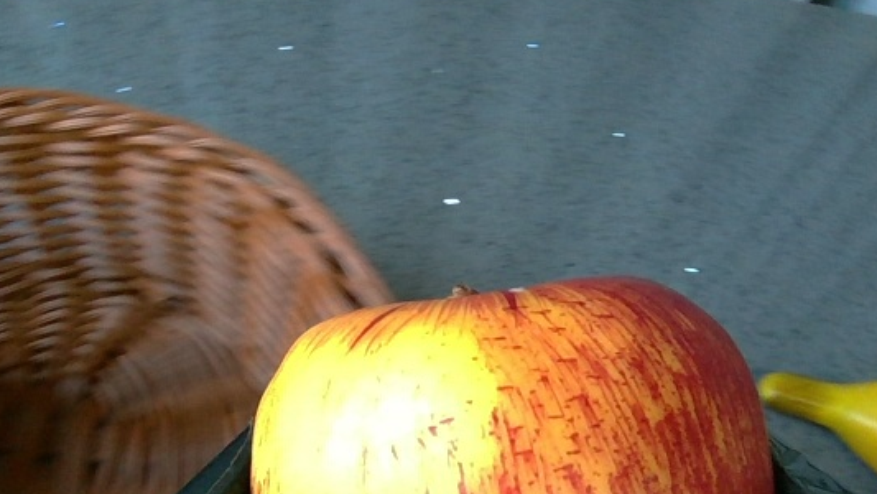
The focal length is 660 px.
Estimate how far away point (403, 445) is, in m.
0.067
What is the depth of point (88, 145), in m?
0.210
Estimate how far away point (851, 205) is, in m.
0.358
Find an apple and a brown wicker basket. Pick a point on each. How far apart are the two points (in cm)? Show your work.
Apple: at (512, 484), depth ~ 6.4 cm
Brown wicker basket: at (120, 265), depth ~ 23.4 cm
Gap in the image plane ~ 12.5 cm
Depth gap = 23.4 - 6.4 = 17.0 cm
Distance = sqrt(gap in the image plane**2 + depth gap**2) = sqrt(12.5**2 + 17.0**2) = 21.1 cm
